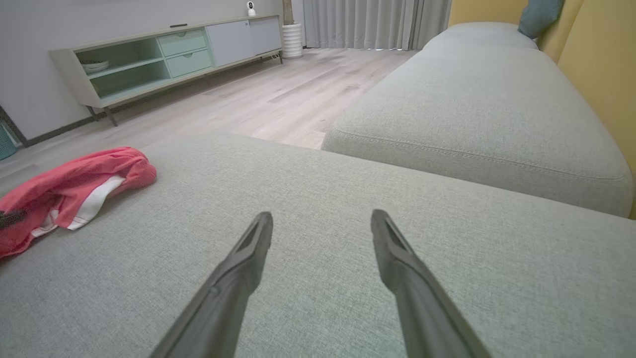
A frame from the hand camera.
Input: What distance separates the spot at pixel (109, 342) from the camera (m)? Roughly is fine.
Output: 0.18 metres
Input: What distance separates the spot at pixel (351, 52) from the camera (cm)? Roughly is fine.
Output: 322 centimetres
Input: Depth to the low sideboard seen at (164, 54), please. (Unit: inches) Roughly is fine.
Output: 71 inches
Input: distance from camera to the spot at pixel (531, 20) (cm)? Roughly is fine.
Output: 122 centimetres
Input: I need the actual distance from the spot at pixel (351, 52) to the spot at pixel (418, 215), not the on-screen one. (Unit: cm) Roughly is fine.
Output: 357 centimetres
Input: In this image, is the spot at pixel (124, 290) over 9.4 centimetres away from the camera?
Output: yes
